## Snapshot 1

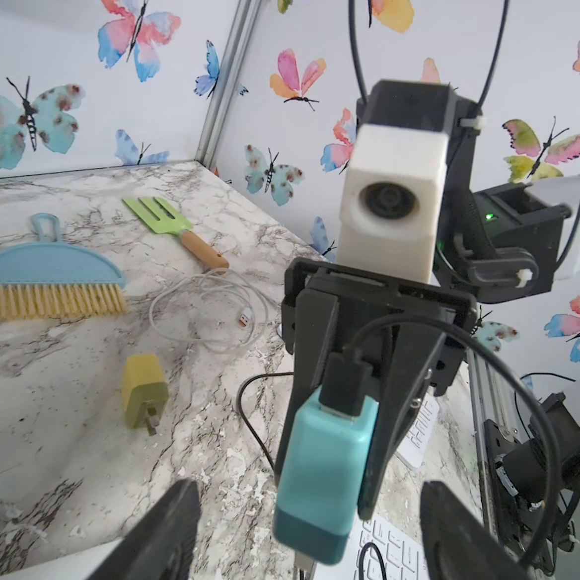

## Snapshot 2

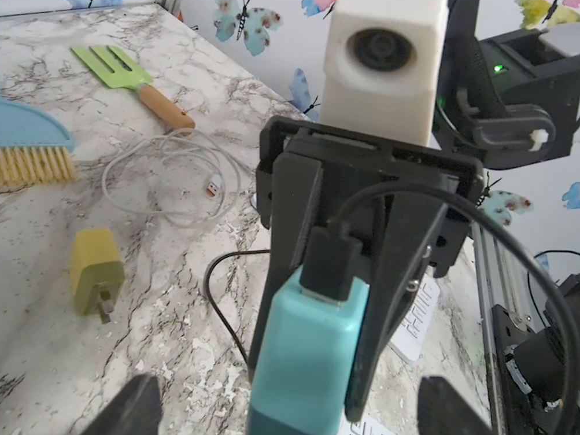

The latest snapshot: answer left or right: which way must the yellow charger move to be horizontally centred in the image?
right
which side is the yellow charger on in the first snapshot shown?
left
